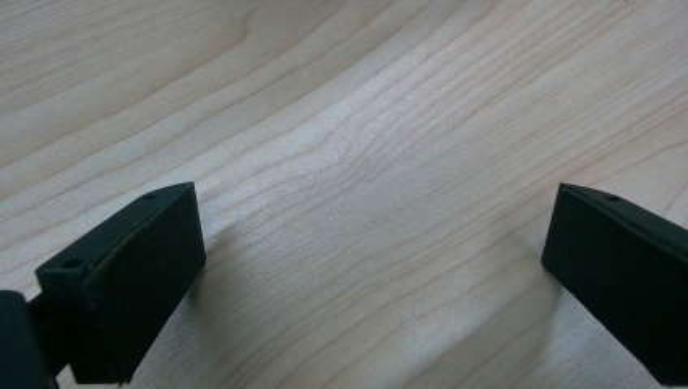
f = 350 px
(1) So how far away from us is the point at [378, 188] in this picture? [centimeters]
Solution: About 12 centimeters
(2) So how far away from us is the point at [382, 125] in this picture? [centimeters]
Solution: About 13 centimeters
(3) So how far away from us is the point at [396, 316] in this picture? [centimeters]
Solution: About 11 centimeters
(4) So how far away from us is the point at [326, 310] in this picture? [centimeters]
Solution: About 11 centimeters
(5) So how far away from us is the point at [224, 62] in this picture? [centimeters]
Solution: About 14 centimeters
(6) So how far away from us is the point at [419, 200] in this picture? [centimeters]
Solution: About 12 centimeters
